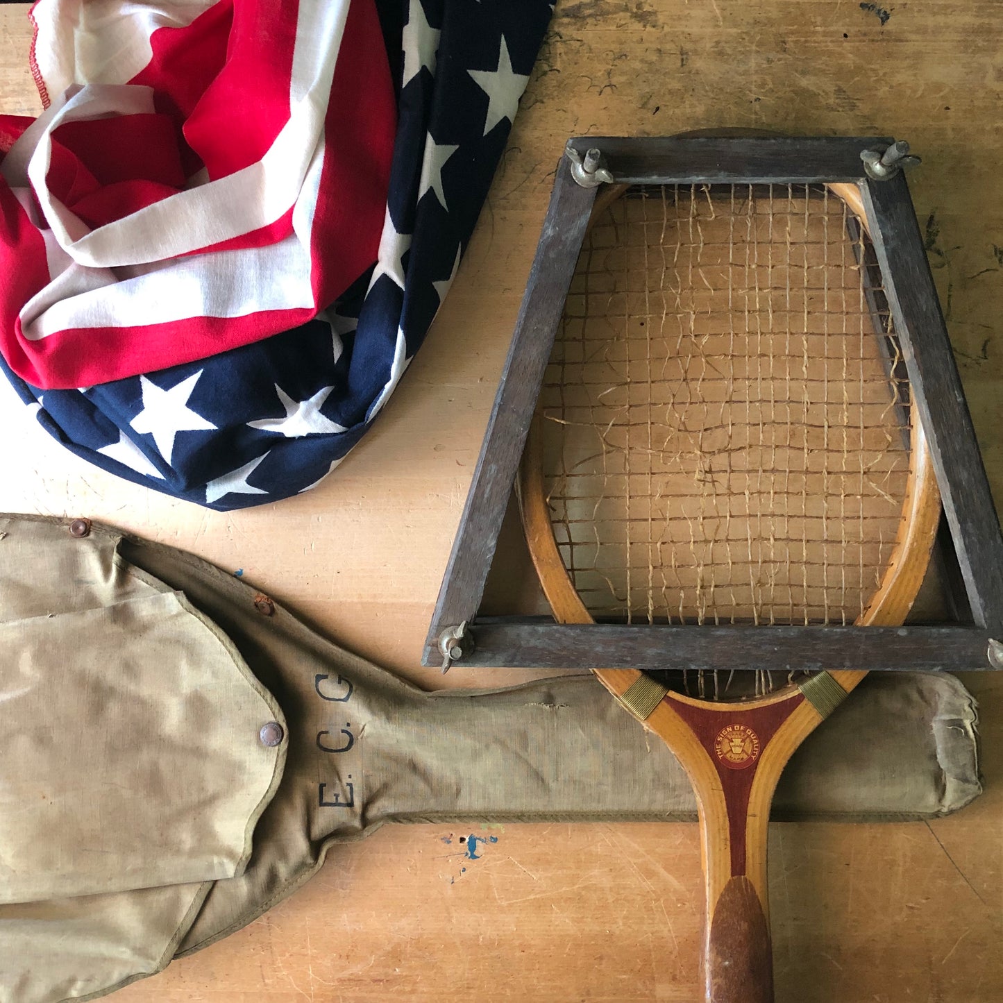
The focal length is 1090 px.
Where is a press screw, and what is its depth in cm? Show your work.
Location: (888, 160)
Edges: (863, 166), (917, 157)
Size in the image = sqrt((917 - 863)**2 + (166 - 157)**2) = 55 px
Real size ~ 2.7 cm
Distance = focal length * real size / size in the image = 1090 * 2.7 / 55 = 53.5 cm
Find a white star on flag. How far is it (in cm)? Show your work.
Location: (300, 416)
Edges: (248, 423), (344, 425)
Size in the image = sqrt((344 - 248)**2 + (425 - 423)**2) = 96 px
Real size ~ 5.3 cm
Distance = focal length * real size / size in the image = 1090 * 5.3 / 96 = 60.2 cm
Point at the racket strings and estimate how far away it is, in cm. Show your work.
Location: (725, 414)
Edges: (709, 694), (725, 189)
Size in the image = sqrt((725 - 709)**2 + (694 - 189)**2) = 505 px
Real size ~ 28.8 cm
Distance = focal length * real size / size in the image = 1090 * 28.8 / 505 = 62.2 cm
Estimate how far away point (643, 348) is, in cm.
62.7
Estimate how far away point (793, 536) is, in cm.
62.3
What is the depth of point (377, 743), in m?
0.623
